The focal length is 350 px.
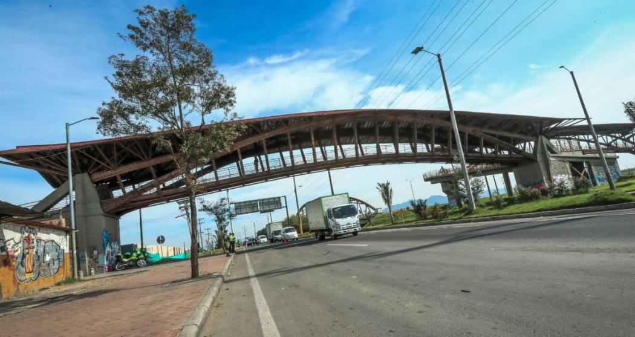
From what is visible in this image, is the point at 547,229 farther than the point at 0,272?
No

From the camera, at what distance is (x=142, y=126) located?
12883mm

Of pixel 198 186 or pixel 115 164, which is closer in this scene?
pixel 198 186

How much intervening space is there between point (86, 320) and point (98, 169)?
2769 centimetres

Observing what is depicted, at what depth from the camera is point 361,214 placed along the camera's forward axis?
54.8 metres

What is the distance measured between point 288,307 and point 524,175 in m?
48.8

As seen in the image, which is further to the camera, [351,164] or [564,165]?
[564,165]

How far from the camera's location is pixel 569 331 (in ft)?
10.3

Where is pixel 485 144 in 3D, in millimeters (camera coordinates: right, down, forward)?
(22513, -3233, 46844)

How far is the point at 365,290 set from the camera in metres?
6.23

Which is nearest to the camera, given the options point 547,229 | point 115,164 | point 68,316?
point 68,316

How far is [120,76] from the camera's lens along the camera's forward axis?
480 inches

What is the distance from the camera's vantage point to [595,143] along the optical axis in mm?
26734

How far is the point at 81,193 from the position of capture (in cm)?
2766

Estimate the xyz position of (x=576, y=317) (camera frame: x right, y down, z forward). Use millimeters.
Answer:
(2537, 1460, 3439)

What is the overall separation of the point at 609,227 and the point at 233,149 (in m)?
26.6

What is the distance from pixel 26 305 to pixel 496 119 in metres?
42.9

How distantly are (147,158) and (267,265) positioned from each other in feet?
65.7

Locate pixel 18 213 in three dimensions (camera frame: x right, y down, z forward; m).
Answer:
(-8.51, 1.29, 9.98)

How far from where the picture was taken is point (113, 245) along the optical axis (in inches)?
1174

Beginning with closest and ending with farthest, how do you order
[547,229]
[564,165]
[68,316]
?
1. [68,316]
2. [547,229]
3. [564,165]

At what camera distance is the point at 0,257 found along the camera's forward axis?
12.6m

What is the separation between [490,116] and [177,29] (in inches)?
1383
